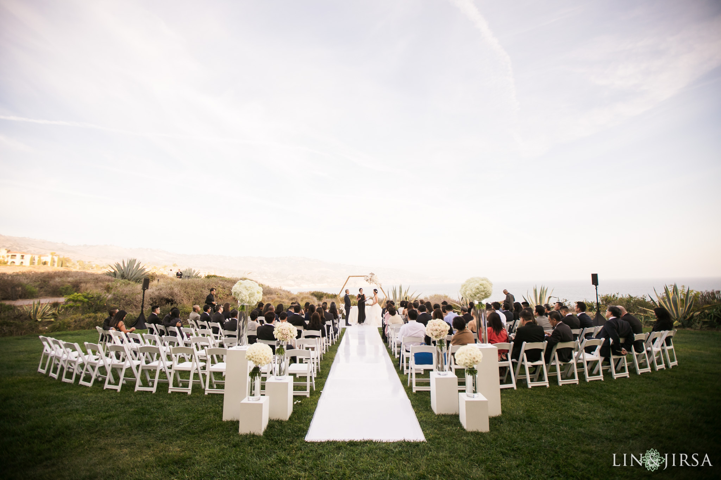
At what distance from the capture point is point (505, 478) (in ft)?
9.89

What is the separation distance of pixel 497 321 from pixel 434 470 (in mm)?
3750

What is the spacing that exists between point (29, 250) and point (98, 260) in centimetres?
1375

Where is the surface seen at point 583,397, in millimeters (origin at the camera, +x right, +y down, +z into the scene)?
(3573, 2525, 5164)

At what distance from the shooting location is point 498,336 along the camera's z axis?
6395 millimetres

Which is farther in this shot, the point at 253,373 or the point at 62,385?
the point at 62,385

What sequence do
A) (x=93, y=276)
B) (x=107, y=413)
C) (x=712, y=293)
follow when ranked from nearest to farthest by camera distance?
(x=107, y=413), (x=712, y=293), (x=93, y=276)

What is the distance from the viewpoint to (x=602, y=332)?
6.51m

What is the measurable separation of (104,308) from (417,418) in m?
16.8

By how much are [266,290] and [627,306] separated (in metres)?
21.4

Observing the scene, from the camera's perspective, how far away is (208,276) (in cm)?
2436

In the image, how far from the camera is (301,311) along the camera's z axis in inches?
461

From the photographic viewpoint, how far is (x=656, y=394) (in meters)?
4.94

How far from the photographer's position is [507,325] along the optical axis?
9.19 meters

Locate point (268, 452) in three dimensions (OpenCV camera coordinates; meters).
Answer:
(-1.02, 2.37, 3.58)

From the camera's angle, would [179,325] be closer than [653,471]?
No

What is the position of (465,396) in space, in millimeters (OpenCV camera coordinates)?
(1385, 2053, 4227)

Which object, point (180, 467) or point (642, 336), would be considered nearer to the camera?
point (180, 467)

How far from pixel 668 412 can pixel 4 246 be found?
44.2 feet

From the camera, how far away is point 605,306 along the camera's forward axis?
1479 centimetres

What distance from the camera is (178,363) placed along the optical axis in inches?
264

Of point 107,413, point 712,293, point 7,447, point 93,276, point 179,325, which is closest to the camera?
point 7,447

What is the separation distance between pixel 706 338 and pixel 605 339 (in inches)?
55.7
